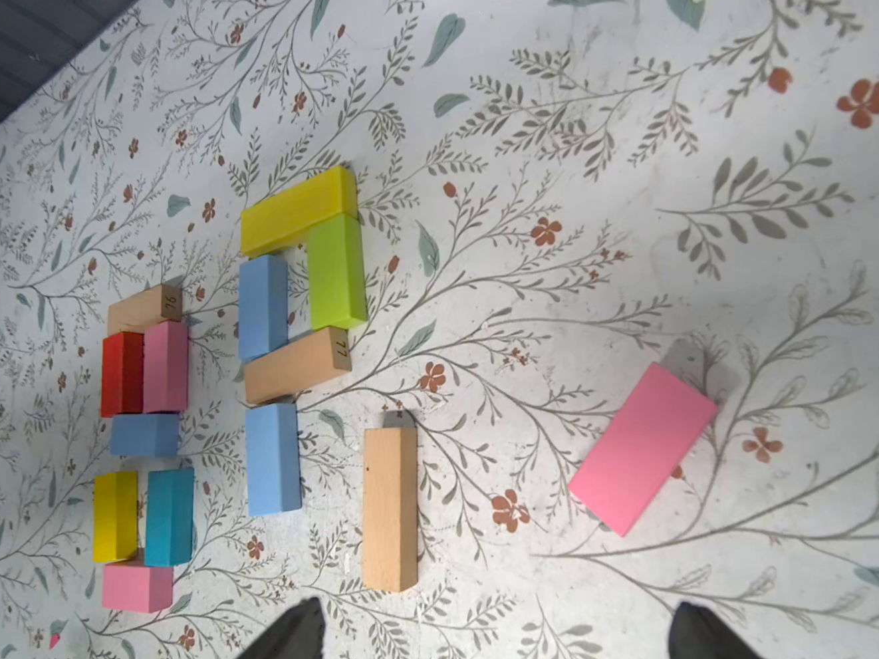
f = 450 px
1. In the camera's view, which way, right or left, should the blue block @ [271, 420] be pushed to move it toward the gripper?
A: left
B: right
B
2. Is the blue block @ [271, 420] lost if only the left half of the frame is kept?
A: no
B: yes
A
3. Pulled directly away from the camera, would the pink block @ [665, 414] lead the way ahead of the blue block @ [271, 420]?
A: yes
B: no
B
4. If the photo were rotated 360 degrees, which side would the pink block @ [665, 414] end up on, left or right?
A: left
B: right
B
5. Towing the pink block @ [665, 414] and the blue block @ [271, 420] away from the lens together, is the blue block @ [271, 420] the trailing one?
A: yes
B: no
B
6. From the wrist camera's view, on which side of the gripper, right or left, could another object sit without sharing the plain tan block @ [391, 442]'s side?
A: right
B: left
A
